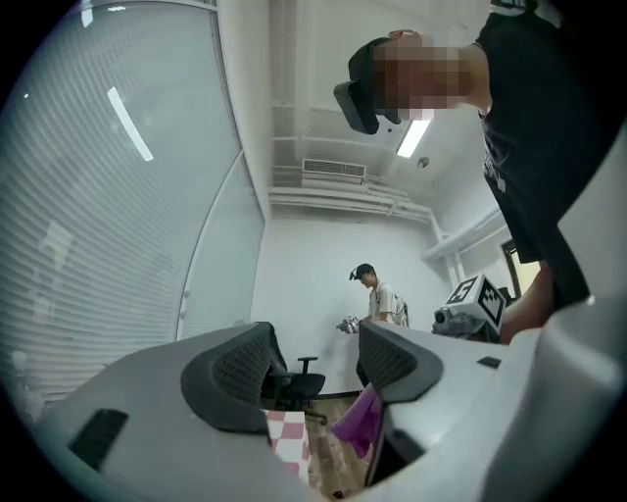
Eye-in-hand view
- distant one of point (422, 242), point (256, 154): point (422, 242)
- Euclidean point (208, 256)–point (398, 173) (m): 2.77
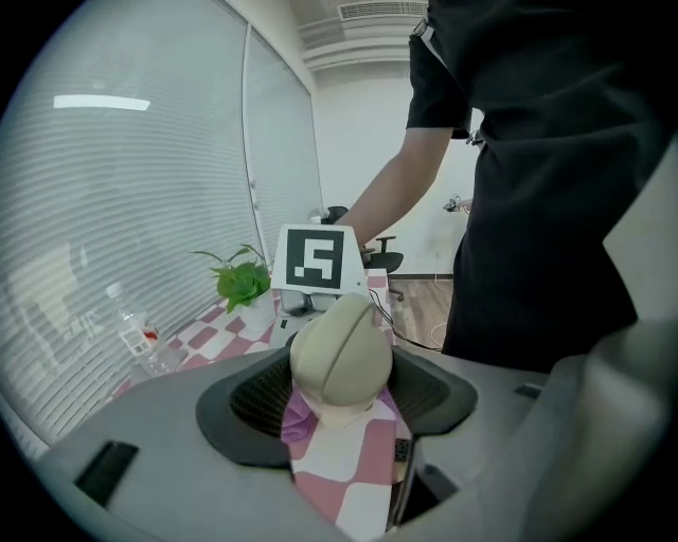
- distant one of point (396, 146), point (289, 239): point (396, 146)
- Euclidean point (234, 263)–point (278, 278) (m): 0.63
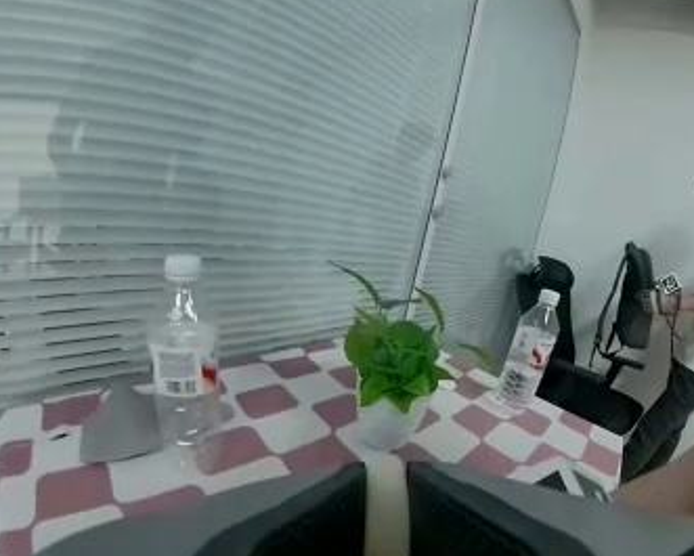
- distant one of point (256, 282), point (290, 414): point (256, 282)
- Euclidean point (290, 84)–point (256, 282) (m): 0.34
